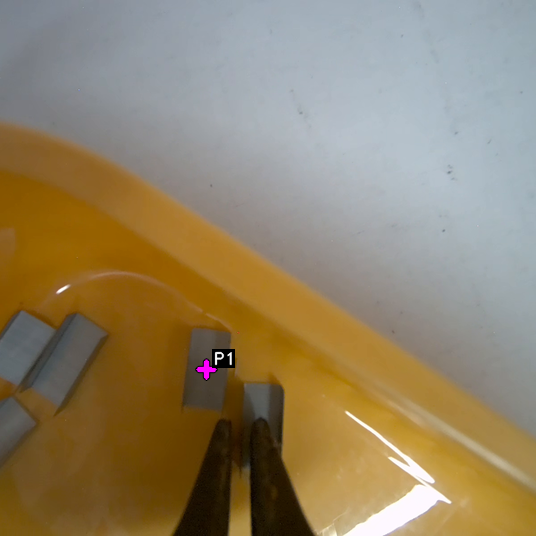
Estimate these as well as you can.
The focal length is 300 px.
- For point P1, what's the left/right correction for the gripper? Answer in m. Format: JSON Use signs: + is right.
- {"right_m": -0.010}
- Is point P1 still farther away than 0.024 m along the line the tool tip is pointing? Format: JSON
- {"estimate": false}
